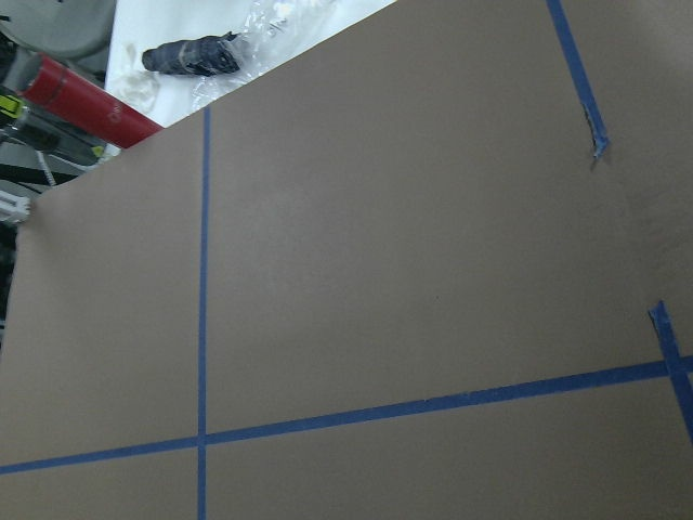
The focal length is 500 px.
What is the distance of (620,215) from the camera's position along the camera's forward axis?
13.83 inches

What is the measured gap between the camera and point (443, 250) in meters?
0.413

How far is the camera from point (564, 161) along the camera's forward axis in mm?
381

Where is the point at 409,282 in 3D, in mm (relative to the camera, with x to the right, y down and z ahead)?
(52, 16, 420)

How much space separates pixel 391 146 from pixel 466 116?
7.2 cm

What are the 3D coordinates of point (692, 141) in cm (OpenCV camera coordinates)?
(23.5, -8.3, 34.0)

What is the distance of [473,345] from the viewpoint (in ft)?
1.244

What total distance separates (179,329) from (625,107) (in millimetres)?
465

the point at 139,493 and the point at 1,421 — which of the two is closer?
the point at 139,493

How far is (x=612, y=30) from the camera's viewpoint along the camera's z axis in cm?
39.0

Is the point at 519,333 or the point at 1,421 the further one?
the point at 1,421

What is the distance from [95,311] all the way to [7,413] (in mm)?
203

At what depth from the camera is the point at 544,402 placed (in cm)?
34.4

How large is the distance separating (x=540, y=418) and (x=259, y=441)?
0.245 m

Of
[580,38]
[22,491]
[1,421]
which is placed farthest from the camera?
[1,421]

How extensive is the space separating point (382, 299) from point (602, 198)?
0.604 ft

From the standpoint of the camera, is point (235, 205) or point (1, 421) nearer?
point (235, 205)

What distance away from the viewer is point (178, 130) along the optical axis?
65.0 cm

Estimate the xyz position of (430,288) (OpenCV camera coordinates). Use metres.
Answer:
(0.068, 0.021, 0.409)

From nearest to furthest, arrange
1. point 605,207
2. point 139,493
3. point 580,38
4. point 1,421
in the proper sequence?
point 605,207, point 580,38, point 139,493, point 1,421

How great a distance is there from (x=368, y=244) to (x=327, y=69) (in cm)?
21.4

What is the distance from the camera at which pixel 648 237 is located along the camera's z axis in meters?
0.339

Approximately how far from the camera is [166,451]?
0.508 metres
